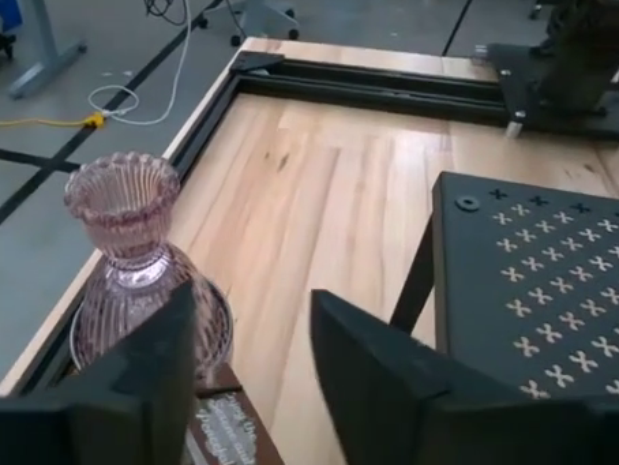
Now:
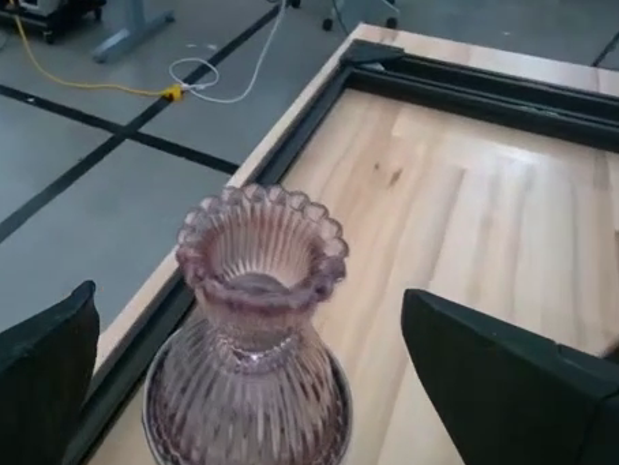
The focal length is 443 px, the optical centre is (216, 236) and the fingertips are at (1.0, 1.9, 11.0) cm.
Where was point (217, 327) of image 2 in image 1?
[105, 254]
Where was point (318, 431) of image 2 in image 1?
[208, 331]
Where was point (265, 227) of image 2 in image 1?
[128, 179]
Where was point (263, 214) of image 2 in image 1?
[126, 171]
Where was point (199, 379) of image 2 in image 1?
[105, 301]
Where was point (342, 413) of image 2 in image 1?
[225, 319]
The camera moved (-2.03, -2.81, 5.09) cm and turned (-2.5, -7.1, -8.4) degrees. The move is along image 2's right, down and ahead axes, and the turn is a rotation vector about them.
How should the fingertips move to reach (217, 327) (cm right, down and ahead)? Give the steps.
In image 1: (105, 254)
Lens distortion: small
Corrected for the turn = (105, 254) rotated by (2.5, 7.1, 8.4) degrees = (162, 222)
Disparity in y = 222 - 327 = -105 px
Pixels from centre = 222 - 236 = -14 px
Depth = (focal length * move down - pixels from centre * move ahead) / disparity = (443 * (-2.81) - (-14) * 5.09) / (-105) = (-1244.83 - (-71.26)) / (-105) = -1173.57 / (-105) = 11.2 cm
Right of the camera = (x - centre x) * depth / focal length = (217 - 216) * 11.2 / 443 = 0.0 cm
Down from the camera = (y - centre y) * depth / focal length = (327 - 236) * 11.2 / 443 = 2.3 cm
From the fingertips = (right, down, depth) - fingertips = (0.0, 2.3, 11.2) - (1.0, 1.9, 11.0) = (-1.0, 0.4, 0.2) cm
Between the fingers? yes
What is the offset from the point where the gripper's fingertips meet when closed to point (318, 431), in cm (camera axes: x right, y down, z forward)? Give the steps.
In image 1: (208, 331)
Lens distortion: small
Corrected for the turn = (208, 331) rotated by (2.5, 7.1, 8.4) degrees = (250, 313)
Disparity in y = 313 - 431 = -118 px
Pixels from centre = 313 - 236 = 77 px
Depth = (focal length * move down - pixels from centre * move ahead) / disparity = (443 * (-2.81) - 77 * 5.09) / (-118) = (-1244.83 - 391.93) / (-118) = -1636.76 / (-118) = 13.9 cm
Right of the camera = (x - centre x) * depth / focal length = (318 - 216) * 13.9 / 443 = 3.2 cm
Down from the camera = (y - centre y) * depth / focal length = (431 - 236) * 13.9 / 443 = 6.1 cm
From the fingertips = (right, down, depth) - fingertips = (3.2, 6.1, 13.9) - (1.0, 1.9, 11.0) = (2.2, 4.2, 2.9) cm
Between the fingers? no
